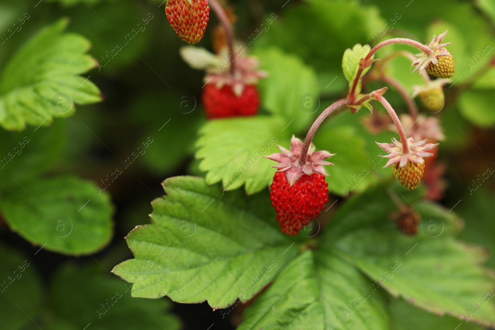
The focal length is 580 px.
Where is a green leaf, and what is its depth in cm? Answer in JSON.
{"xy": [206, 246], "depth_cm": 13.2}
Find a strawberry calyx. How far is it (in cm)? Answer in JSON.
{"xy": [294, 163], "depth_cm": 12.5}
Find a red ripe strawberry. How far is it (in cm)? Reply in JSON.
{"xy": [298, 186], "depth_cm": 12.2}
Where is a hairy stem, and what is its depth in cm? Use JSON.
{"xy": [377, 47], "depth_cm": 11.3}
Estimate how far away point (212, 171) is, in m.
0.13
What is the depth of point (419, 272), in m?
0.15
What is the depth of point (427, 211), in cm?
15.6
